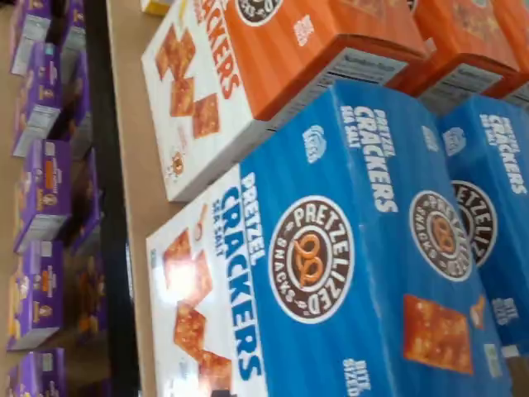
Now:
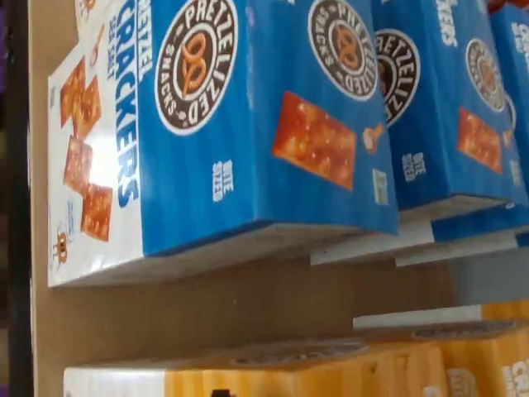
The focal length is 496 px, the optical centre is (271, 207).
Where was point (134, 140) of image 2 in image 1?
[252, 318]
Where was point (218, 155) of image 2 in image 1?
[348, 351]
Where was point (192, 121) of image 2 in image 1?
[313, 311]
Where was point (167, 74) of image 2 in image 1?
[281, 264]
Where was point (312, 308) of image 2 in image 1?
out of view
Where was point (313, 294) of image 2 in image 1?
out of view
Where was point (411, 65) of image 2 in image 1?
[487, 215]
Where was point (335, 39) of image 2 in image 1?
[434, 230]
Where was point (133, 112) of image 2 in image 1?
[248, 292]
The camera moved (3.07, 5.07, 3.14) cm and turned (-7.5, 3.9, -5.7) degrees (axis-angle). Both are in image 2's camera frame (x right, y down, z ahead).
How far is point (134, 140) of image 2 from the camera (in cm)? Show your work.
Match in image 1: (252, 318)
Lens distortion: small
Without the rotation = (252, 318) rotated by (7.5, -3.9, 5.7) degrees = (211, 248)
Disparity in y = 248 − 140 = 108 px
Pixels from centre = 248 − 207 = 41 px
Depth = (focal length × move down − pixels from centre × move ahead) ÷ disparity = (496 × 5.07 − 41 × 3.14) ÷ 108 = (2514.72 − 128.74) ÷ 108 = 2385.98 ÷ 108 = 22.1 cm
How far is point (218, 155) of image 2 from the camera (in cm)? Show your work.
Match in image 1: (348, 351)
Lens distortion: small
Without the rotation = (348, 351) rotated by (7.5, -3.9, 5.7) degrees = (301, 287)
Disparity in y = 287 − 155 = 132 px
Pixels from centre = 287 − 207 = 80 px
Depth = (focal length × move down − pixels from centre × move ahead) ÷ disparity = (496 × 5.07 − 80 × 3.14) ÷ 132 = (2514.72 − 251.2) ÷ 132 = 2263.52 ÷ 132 = 17.1 cm
